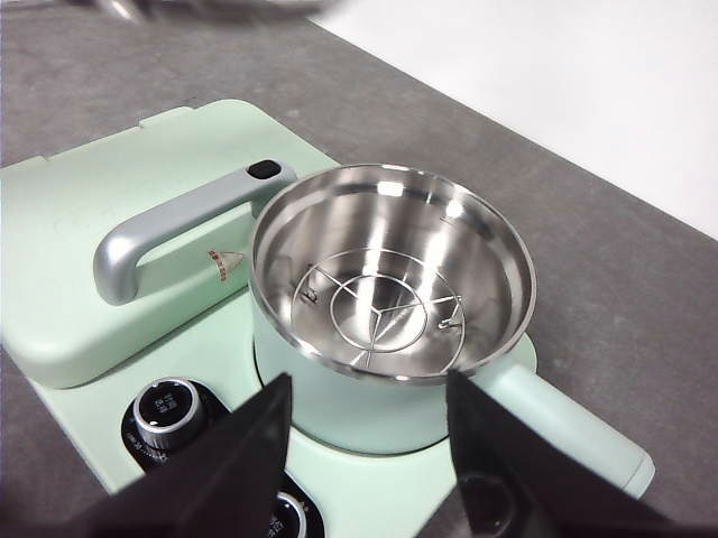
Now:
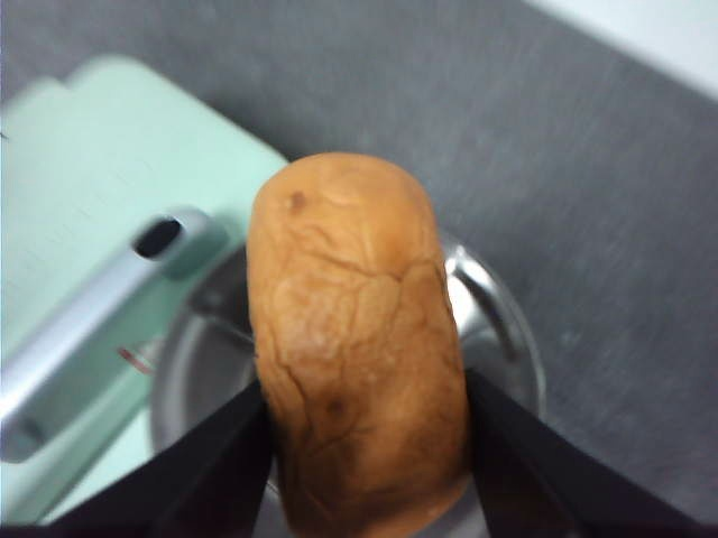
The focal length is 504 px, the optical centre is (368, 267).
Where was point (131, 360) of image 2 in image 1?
[217, 260]
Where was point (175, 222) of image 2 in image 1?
[277, 164]
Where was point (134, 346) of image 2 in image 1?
[220, 252]
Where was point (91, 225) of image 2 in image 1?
[205, 180]
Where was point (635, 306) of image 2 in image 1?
[617, 350]
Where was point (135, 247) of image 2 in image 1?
[248, 172]
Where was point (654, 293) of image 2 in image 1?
[633, 343]
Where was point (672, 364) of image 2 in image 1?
[651, 398]
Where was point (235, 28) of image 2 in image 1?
[311, 130]
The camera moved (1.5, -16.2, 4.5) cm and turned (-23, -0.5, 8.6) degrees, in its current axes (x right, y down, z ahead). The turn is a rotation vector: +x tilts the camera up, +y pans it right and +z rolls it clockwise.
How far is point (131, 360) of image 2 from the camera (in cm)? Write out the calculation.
In image 1: (217, 260)
Lens distortion: small
Corrected for the turn = (217, 260) rotated by (23, 0.5, -8.6) degrees = (194, 72)
Disparity in y = 72 − 360 = -288 px
Pixels from centre = 72 − 267 = -195 px
Depth = (focal length × move down − pixels from centre × move ahead) / disparity = (504 × (-16.2) − (-195) × 4.5) / (-288) = (-8164.8 − (-877.5)) / (-288) = -7287.3 / (-288) = 25.3 cm
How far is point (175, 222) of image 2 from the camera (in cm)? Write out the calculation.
In image 1: (277, 164)
Lens distortion: small
Corrected for the turn = (277, 164) rotated by (23, 0.5, -8.6) degrees = (231, -60)
Disparity in y = -60 − 222 = -282 px
Pixels from centre = -60 − 267 = -327 px
Depth = (focal length × move down − pixels from centre × move ahead) / disparity = (504 × (-16.2) − (-327) × 4.5) / (-282) = (-8164.8 − (-1471.5)) / (-282) = -6693.3 / (-282) = 23.7 cm
